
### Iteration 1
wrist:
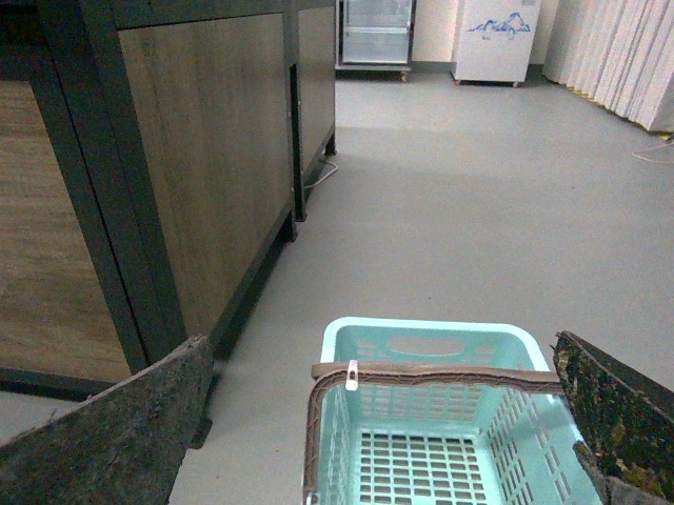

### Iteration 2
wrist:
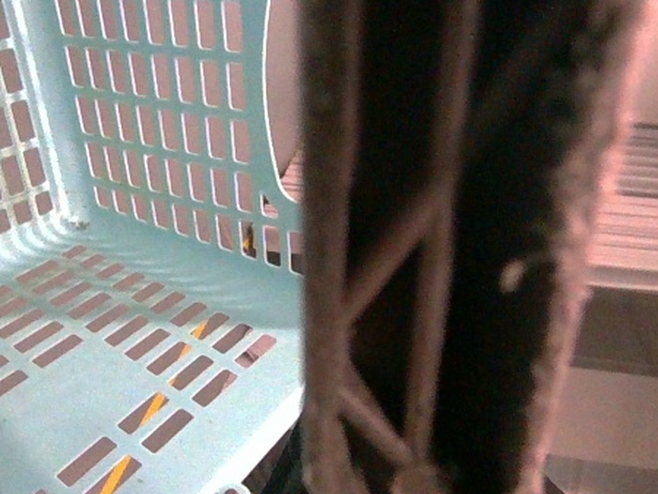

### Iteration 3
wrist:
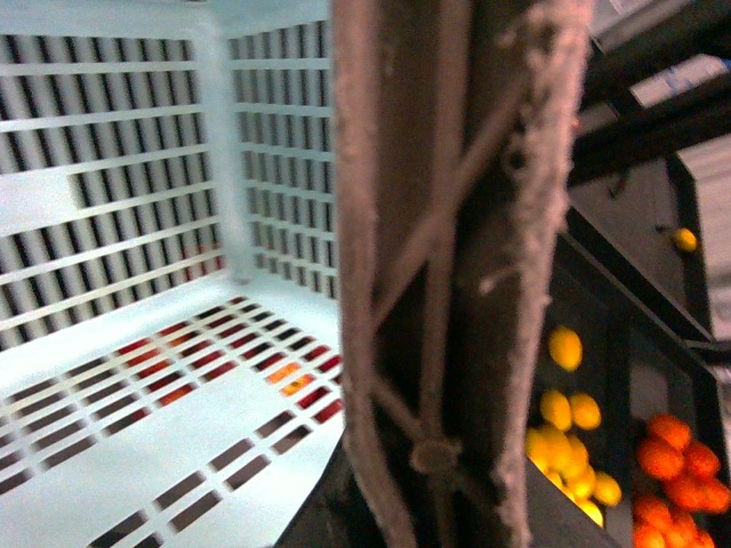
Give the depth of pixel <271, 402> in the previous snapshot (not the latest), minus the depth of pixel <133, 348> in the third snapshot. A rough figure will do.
-6cm
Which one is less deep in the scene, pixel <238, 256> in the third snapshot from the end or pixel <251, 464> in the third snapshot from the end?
pixel <251, 464> in the third snapshot from the end
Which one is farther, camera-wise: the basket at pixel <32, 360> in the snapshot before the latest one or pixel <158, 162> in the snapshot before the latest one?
pixel <158, 162> in the snapshot before the latest one
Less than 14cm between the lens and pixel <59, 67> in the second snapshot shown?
no
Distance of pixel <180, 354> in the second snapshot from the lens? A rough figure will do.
27cm
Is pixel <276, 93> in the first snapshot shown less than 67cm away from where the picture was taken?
no
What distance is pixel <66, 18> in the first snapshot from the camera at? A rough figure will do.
35cm
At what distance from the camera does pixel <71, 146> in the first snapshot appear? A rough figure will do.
41cm
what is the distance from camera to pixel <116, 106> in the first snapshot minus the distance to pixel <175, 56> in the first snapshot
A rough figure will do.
-10cm
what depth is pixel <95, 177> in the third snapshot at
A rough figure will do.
28cm
